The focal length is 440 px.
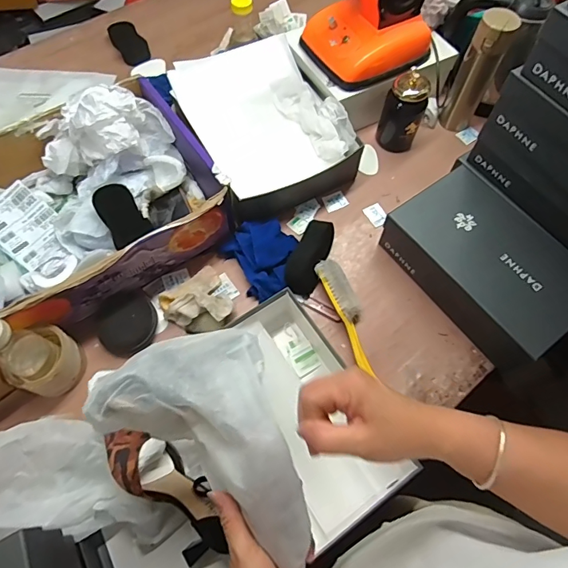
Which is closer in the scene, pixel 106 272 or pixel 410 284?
pixel 106 272

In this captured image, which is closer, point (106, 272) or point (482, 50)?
point (106, 272)

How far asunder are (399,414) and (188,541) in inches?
15.77

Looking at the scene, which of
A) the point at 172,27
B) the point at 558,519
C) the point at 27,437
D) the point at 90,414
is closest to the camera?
the point at 558,519

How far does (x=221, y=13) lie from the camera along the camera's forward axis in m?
1.053

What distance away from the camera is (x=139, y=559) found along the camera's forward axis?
1.934ft

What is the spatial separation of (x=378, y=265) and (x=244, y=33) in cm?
55.1

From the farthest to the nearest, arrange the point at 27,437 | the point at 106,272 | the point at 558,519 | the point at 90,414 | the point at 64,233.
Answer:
the point at 64,233 → the point at 106,272 → the point at 27,437 → the point at 90,414 → the point at 558,519

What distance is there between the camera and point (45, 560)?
1.511ft

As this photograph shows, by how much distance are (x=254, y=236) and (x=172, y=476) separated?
375 millimetres

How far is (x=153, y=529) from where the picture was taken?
574 mm

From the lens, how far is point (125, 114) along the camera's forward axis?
0.683m

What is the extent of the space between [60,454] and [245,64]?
725mm

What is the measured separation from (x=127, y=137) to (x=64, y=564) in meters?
0.571

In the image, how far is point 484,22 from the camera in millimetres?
708

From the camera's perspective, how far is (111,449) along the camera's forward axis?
1.902ft

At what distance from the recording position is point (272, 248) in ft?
2.419

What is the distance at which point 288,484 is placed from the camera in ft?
1.305

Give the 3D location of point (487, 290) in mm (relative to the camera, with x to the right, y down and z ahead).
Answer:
(298, 8, 644)

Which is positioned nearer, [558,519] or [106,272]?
[558,519]

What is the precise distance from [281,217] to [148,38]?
1.907 feet

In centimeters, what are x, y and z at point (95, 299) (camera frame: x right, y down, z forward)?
(-29.3, 2.3, 68.3)

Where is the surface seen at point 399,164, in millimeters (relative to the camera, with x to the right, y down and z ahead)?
(235, -246, 874)
